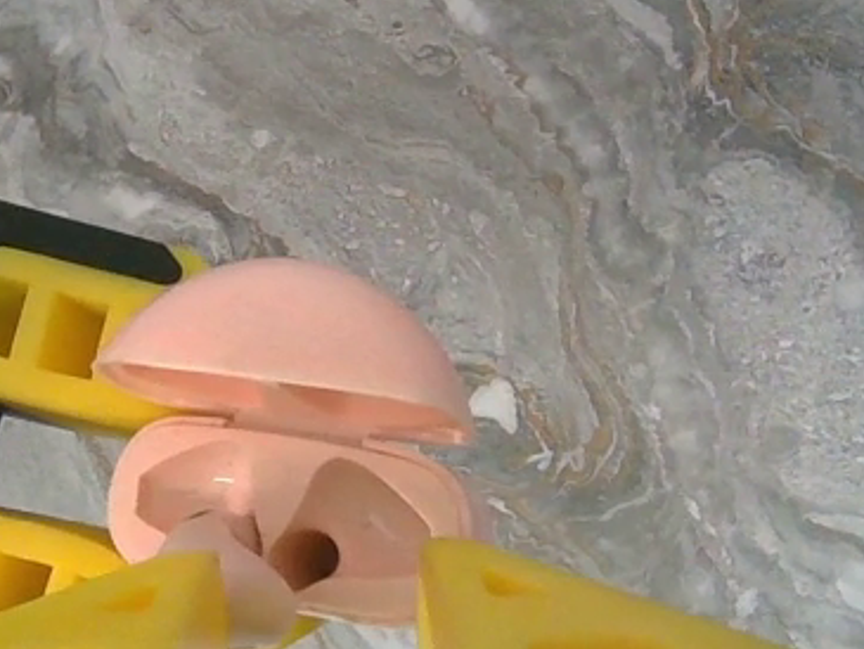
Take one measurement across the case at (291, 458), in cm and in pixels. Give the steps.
True size: about 4.3 cm
Endpoints: (275, 258), (305, 612)
Size in the image = sqrt((305 - 275)^2 + (612 - 258)^2) = 355 px
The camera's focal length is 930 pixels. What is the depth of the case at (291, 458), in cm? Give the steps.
Depth = focal length * true size / size in the image = 930 * 4.3 / 355 = 11.3 cm
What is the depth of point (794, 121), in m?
0.330
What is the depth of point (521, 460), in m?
0.337
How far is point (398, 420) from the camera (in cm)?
11.3
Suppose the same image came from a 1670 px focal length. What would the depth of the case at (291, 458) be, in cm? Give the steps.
Depth = focal length * true size / size in the image = 1670 * 4.3 / 355 = 20.2 cm
